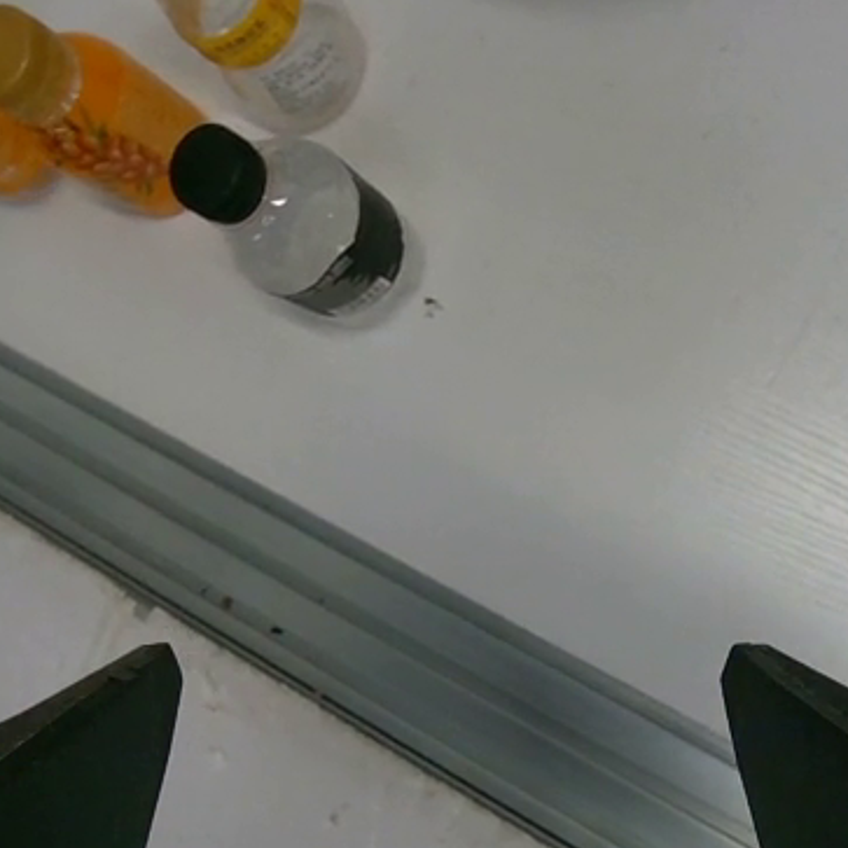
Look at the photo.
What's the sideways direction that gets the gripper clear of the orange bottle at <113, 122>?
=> right
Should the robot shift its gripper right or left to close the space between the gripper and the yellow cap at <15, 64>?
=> left
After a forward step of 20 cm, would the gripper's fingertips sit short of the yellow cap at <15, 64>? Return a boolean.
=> true
